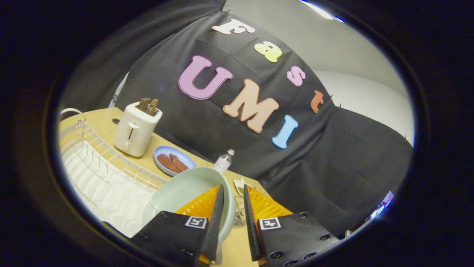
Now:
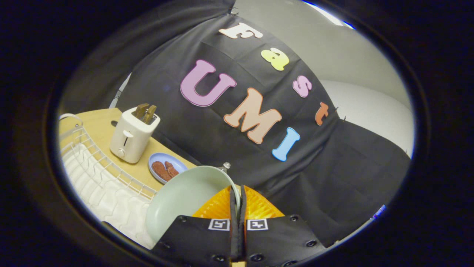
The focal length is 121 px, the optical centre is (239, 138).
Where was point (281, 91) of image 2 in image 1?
[276, 81]
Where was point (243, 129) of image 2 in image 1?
[242, 118]
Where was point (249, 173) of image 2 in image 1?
[251, 161]
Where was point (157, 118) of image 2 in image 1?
[159, 111]
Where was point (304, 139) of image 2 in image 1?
[302, 127]
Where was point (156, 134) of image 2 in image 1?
[157, 129]
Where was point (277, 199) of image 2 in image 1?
[282, 188]
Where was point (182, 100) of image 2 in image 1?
[181, 95]
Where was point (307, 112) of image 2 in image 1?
[303, 100]
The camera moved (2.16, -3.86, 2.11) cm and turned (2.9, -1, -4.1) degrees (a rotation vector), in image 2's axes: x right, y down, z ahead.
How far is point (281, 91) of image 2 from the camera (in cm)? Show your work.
Same point in image 1: (276, 81)
Lens distortion: too large to triangulate
Depth ≈ 86.8 cm
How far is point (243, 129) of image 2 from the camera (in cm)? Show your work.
Same point in image 1: (242, 118)
Lens distortion: small
With the camera's turn undone = (242, 118) rotated by (-2.9, 1, 4.1) degrees = (245, 125)
Shift in y = 125 − 129 = -4 px, too small to triangulate
Depth ≈ 82.5 cm
